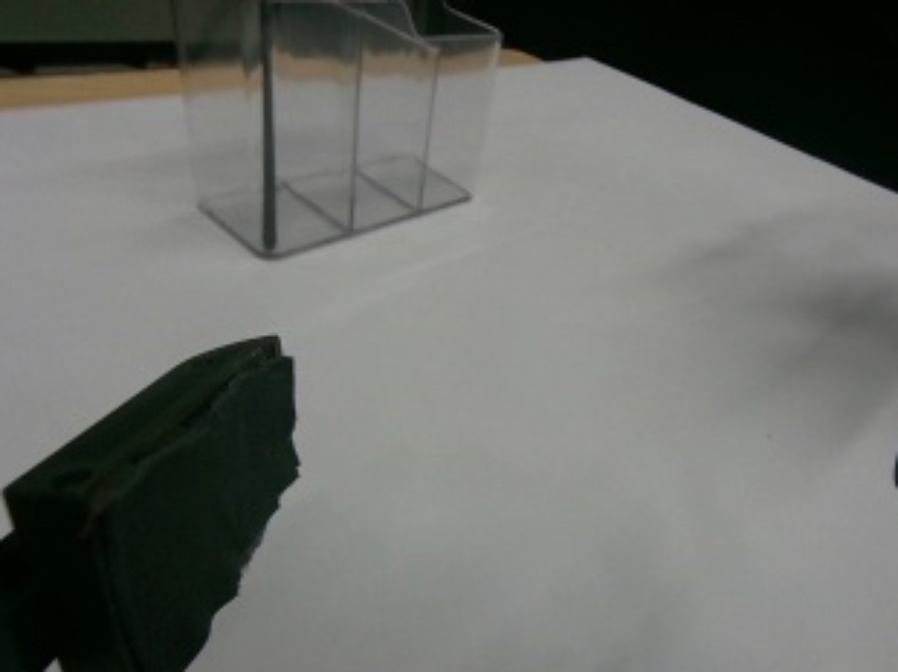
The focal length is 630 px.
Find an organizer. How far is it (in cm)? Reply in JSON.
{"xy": [337, 85], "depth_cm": 24.0}
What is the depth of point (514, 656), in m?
0.157
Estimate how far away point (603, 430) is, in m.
0.227
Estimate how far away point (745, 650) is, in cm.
17.2
